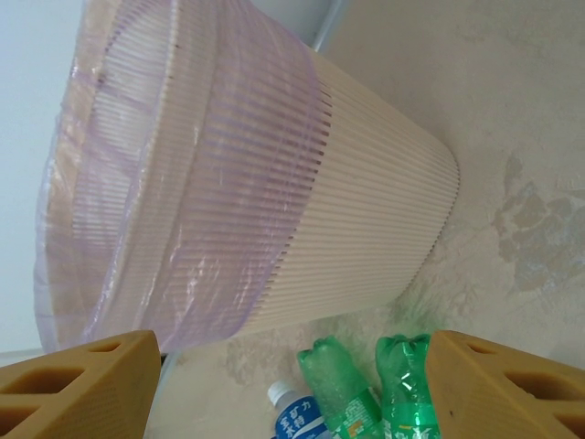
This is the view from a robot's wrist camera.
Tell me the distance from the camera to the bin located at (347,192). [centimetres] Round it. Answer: ~24 centimeters
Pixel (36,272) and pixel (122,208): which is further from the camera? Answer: Pixel (122,208)
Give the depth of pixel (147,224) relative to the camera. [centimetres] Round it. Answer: ~15 centimeters
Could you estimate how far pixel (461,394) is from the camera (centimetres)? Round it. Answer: ~8 centimeters
